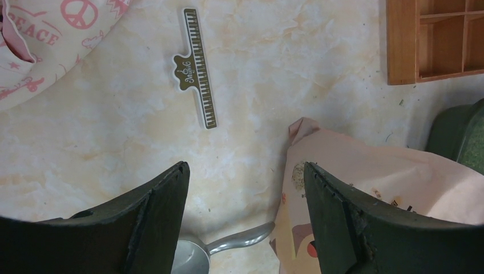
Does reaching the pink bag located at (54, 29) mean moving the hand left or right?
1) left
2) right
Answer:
1)
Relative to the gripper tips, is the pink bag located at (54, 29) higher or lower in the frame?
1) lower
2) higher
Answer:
2)
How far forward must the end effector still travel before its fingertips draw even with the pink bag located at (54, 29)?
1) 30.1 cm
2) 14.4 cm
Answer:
2)
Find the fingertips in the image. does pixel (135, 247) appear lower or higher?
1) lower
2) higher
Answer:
1)
